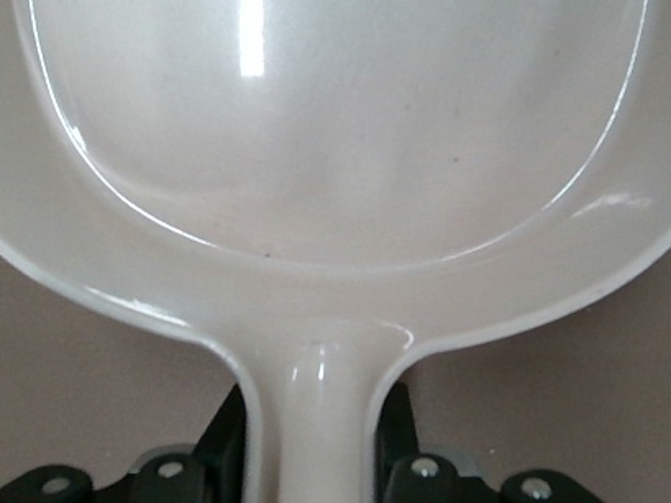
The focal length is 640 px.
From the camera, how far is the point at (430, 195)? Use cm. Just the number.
20.3
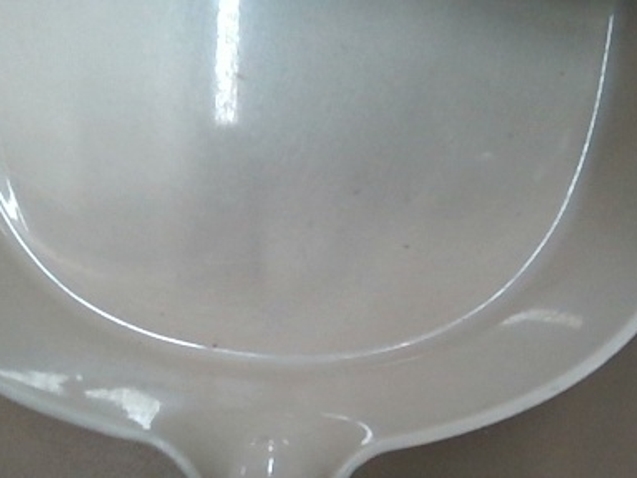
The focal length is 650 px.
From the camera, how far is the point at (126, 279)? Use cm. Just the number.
19.7
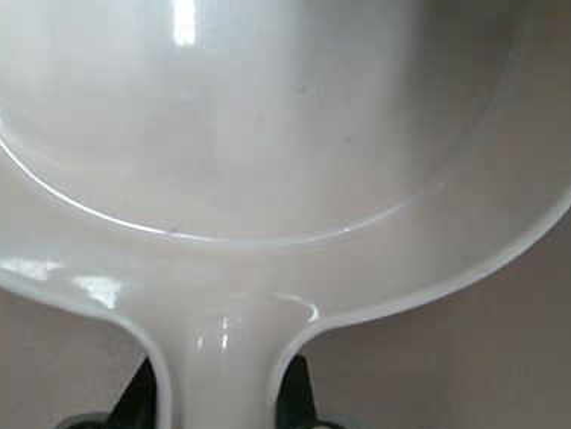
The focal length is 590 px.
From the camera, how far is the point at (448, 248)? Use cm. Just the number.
16.6
